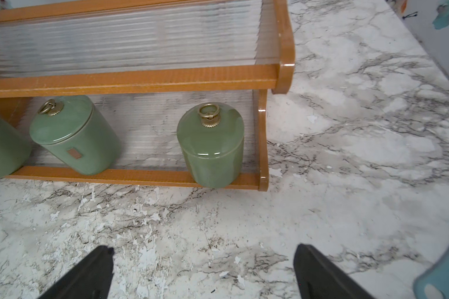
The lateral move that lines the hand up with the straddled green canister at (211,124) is 0.3 inches to the right.
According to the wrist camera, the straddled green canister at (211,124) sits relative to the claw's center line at 0.6 inches up.
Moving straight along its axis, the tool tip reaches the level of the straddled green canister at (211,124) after 5.2 inches.
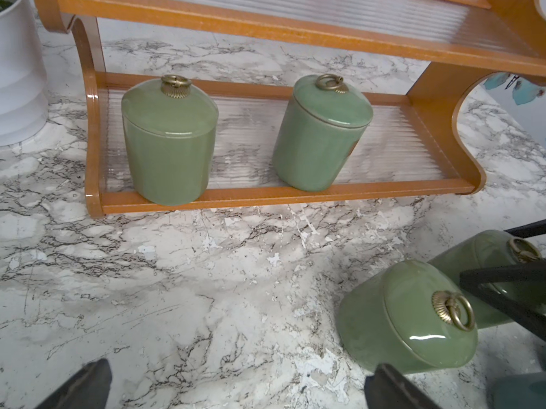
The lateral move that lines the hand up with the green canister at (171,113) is 1.9 inches to the left.
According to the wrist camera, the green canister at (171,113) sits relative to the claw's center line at 2.4 inches up.
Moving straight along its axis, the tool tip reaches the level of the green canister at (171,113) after 5.9 inches.
